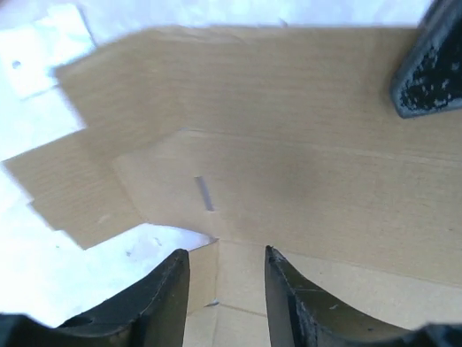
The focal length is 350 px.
Looking through the camera, the box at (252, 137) is about 149 mm away.
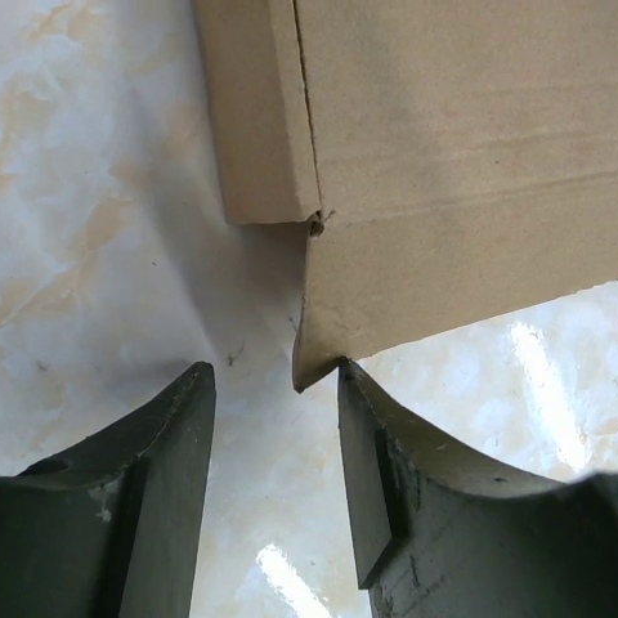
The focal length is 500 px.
Looking through the camera, the box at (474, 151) is about 119 mm away.
